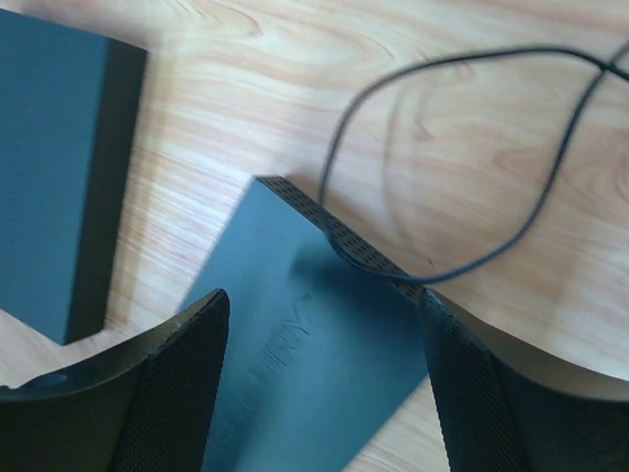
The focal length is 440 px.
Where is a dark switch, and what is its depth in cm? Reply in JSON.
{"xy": [55, 88], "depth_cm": 20.6}
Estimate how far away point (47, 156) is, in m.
0.21
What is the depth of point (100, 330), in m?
0.25
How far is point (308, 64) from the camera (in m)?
0.18
